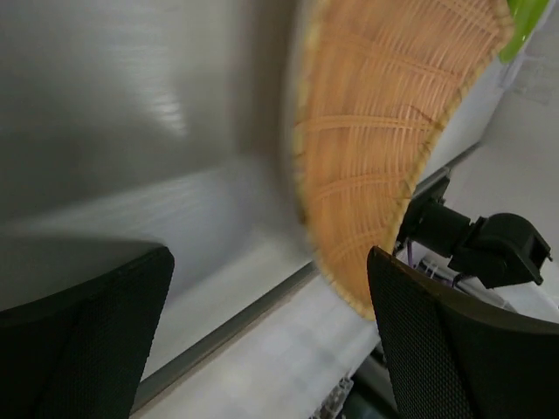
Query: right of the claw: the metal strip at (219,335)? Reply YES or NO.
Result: NO.
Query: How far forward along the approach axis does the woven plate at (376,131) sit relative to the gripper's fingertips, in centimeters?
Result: Looks like 9.3 cm.
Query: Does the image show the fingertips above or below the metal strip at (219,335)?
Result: In the image, the fingertips are above the metal strip at (219,335).
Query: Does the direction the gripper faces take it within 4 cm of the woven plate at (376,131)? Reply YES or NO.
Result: NO.
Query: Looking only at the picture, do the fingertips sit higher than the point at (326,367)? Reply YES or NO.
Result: YES.
